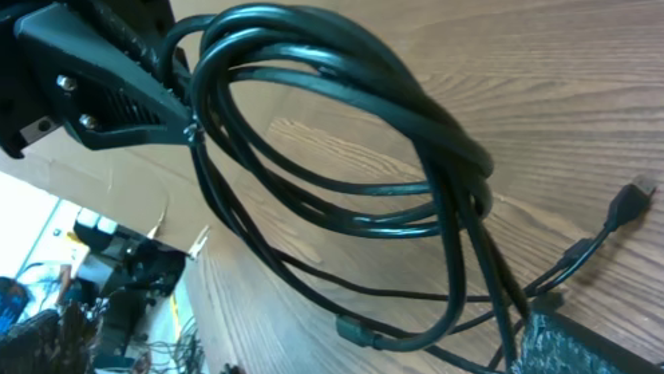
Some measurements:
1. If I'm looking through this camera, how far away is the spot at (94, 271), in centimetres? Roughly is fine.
About 330 cm
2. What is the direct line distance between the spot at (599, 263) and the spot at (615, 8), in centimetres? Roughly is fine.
About 24 cm
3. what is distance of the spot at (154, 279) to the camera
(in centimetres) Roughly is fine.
About 334 cm
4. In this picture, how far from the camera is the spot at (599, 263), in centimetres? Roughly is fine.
About 32 cm
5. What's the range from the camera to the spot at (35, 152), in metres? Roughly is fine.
About 0.79 m
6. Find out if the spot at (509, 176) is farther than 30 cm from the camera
Yes
